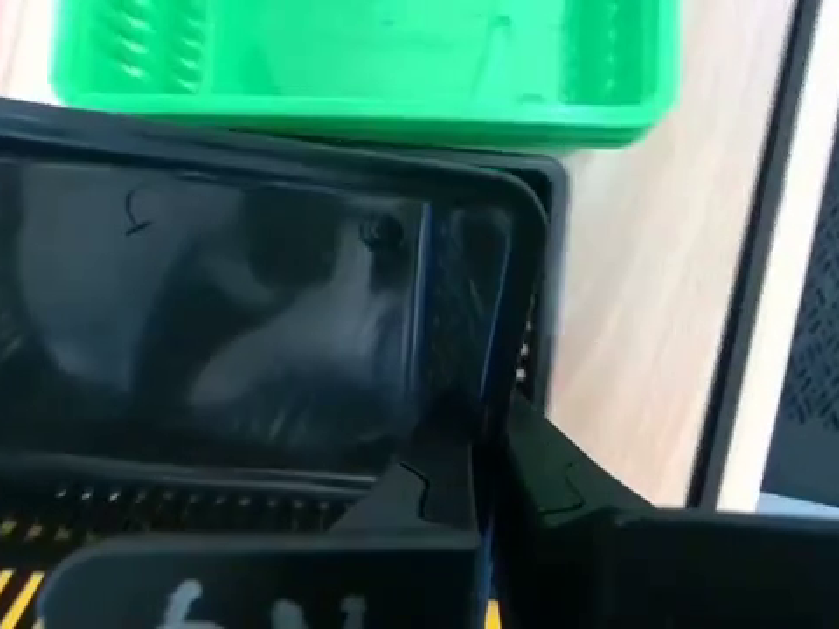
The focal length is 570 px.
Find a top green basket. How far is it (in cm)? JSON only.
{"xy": [533, 72], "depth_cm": 20.3}
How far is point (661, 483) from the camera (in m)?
0.204
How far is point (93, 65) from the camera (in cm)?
14.5
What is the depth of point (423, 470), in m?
0.072
